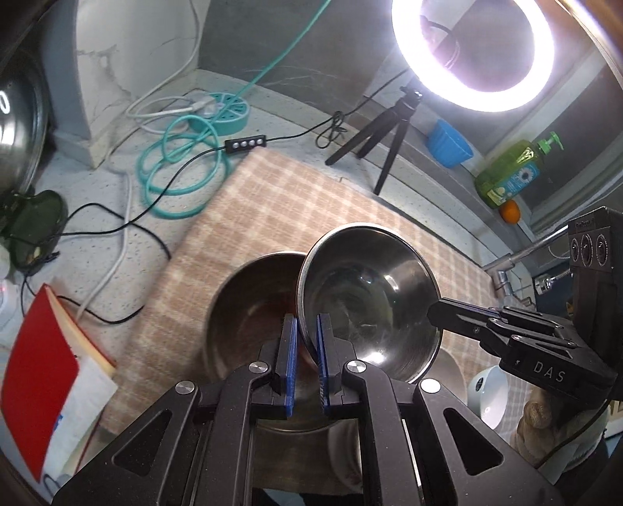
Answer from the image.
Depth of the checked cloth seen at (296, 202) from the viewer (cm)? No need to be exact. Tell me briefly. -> The checked cloth seen at (296, 202) is at a depth of 31 centimetres.
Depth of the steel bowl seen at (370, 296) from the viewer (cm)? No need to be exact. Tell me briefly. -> The steel bowl seen at (370, 296) is at a depth of 18 centimetres.
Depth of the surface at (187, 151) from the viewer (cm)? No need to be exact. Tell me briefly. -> The surface at (187, 151) is at a depth of 31 centimetres.
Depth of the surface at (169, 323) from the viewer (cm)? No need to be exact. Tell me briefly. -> The surface at (169, 323) is at a depth of 20 centimetres.
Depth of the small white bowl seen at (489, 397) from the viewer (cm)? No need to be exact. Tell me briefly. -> The small white bowl seen at (489, 397) is at a depth of 26 centimetres.
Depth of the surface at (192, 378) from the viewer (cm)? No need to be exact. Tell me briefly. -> The surface at (192, 378) is at a depth of 19 centimetres.
